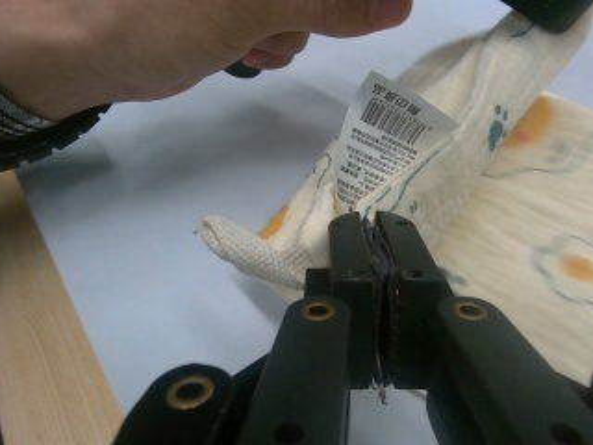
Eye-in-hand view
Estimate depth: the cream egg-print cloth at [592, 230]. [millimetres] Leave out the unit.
146
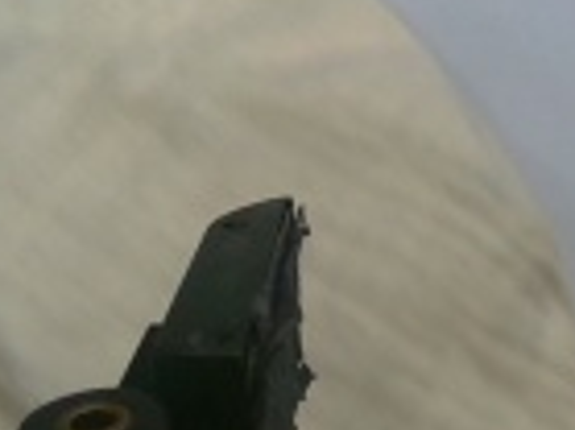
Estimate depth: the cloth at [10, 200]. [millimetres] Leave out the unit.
217
